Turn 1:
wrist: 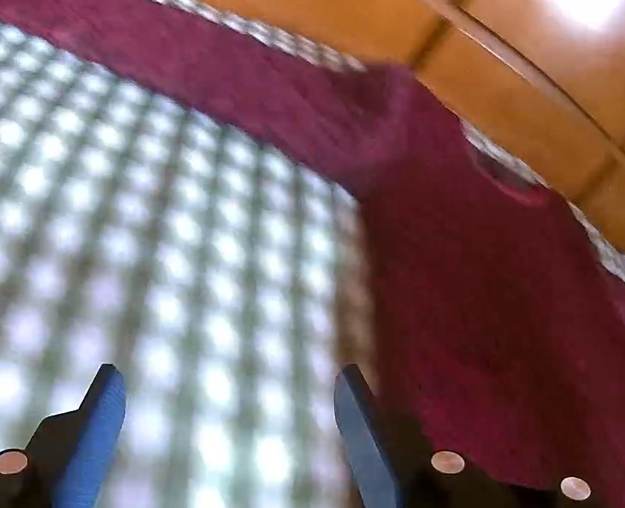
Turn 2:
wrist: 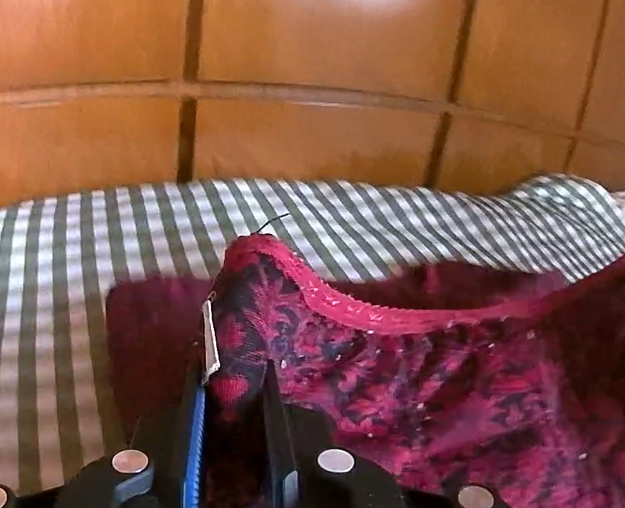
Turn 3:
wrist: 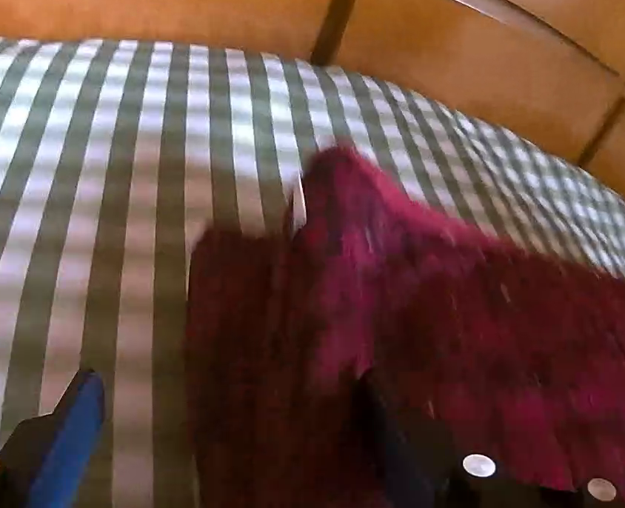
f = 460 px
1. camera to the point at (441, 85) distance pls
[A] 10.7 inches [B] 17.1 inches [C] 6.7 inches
[B]
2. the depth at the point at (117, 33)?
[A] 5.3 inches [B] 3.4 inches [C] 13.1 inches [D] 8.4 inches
[C]
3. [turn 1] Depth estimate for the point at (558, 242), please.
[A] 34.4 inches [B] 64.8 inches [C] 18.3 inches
[C]
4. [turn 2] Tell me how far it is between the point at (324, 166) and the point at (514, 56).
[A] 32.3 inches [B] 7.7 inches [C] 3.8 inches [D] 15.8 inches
[D]
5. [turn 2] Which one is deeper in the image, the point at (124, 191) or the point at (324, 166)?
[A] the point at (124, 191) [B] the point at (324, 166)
[B]
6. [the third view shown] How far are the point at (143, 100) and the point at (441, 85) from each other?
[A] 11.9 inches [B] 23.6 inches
[A]
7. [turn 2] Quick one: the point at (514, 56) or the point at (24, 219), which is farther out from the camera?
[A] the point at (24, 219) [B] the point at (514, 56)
[B]
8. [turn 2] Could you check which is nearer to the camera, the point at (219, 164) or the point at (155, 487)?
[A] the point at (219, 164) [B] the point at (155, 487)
[B]
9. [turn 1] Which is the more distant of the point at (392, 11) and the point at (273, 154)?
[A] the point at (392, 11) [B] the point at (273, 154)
[A]
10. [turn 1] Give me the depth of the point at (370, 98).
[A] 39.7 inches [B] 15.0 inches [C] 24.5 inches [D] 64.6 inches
[B]
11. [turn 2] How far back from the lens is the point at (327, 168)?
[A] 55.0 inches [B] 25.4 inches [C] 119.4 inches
[B]
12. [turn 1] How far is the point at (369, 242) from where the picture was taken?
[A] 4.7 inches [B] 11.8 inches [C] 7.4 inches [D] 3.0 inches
[B]
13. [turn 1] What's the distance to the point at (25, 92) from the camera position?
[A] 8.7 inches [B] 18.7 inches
[A]
